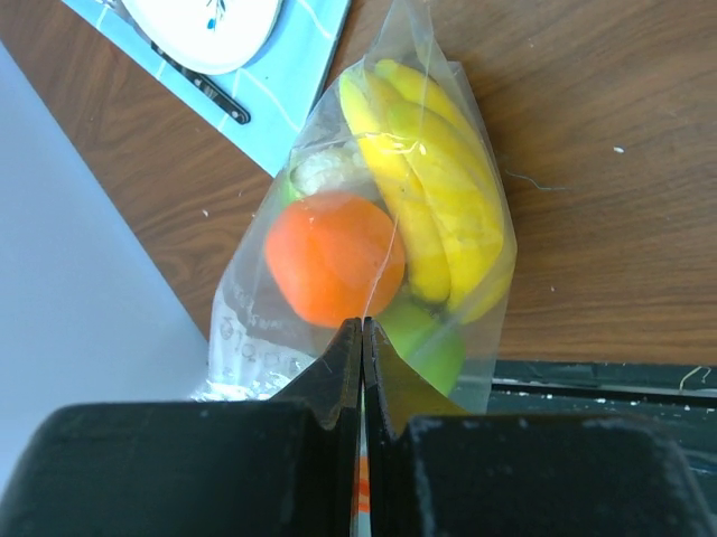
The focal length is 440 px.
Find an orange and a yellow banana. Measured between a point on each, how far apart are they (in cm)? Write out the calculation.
Orange: at (334, 254), depth ≈ 22.7 cm
Yellow banana: at (364, 94), depth ≈ 23.6 cm
Gap across the image ≈ 8.8 cm
Depth gap = 23.6 − 22.7 = 0.9 cm
Total distance = √(gap across the image² + depth gap²) = √(8.8² + 0.9²) = 8.8 cm
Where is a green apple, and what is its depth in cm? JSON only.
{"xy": [431, 347], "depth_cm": 25.3}
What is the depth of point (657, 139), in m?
0.238
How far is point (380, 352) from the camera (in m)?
0.108
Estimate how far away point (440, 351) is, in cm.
25.8
